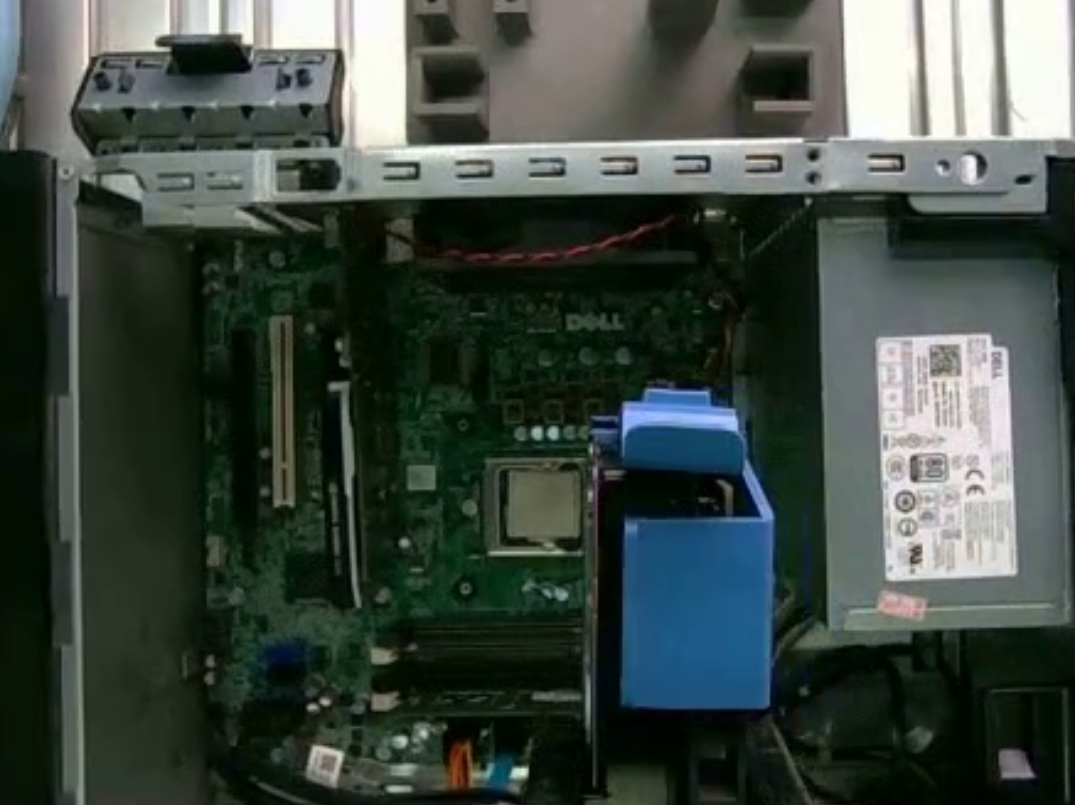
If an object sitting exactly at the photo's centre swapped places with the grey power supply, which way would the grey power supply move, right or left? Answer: left
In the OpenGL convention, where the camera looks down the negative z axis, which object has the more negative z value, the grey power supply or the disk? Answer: the grey power supply
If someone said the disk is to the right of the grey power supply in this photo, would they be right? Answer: no
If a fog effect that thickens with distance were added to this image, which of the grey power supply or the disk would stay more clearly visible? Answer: the disk
